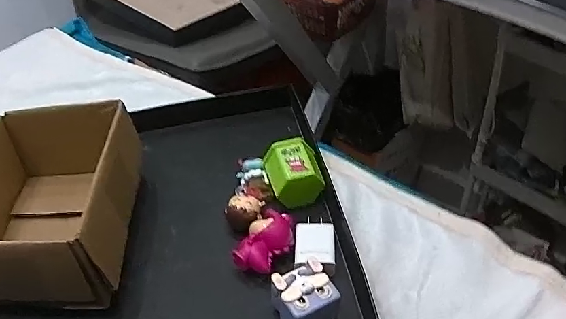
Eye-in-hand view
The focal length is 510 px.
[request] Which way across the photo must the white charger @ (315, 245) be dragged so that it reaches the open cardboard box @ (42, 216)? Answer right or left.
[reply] left
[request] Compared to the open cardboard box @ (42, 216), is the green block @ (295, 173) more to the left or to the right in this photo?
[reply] right
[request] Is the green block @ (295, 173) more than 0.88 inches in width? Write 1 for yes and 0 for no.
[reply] 1
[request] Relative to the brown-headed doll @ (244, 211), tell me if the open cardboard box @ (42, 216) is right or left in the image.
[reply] left
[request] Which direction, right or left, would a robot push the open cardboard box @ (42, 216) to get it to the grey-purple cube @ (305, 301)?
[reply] right
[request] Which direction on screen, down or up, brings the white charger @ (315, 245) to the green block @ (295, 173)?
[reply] up
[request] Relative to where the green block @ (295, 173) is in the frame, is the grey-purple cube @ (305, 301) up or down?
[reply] down
